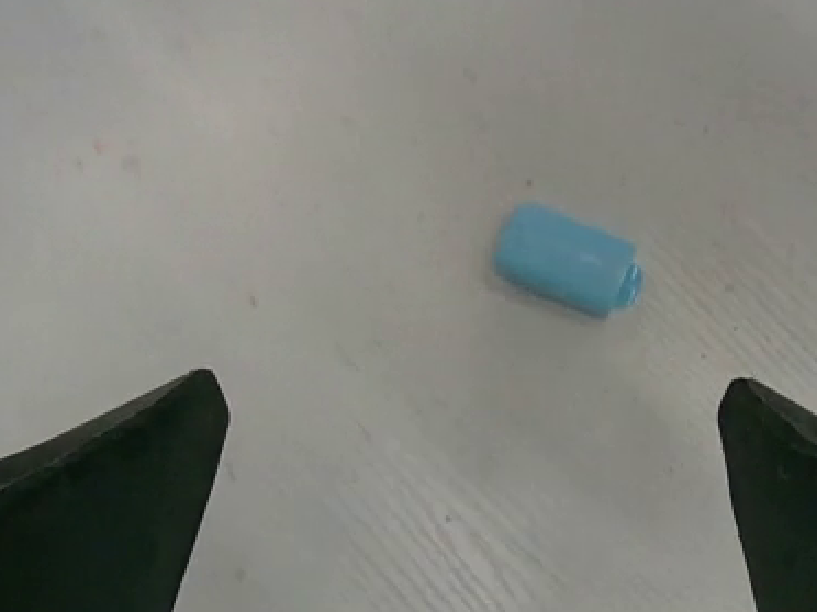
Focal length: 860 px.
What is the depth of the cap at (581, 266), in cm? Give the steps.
Actual size ≈ 4.6 cm
Endpoints: (499, 234), (640, 290)
Apparent size = √((640 − 499)² + (290 − 234)²) = 152 px
Distance = focal length × actual size ÷ apparent size = 860 × 4.6 ÷ 152 = 26.0 cm
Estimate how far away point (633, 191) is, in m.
0.276
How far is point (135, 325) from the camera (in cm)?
29.5
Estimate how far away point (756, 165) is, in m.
0.272
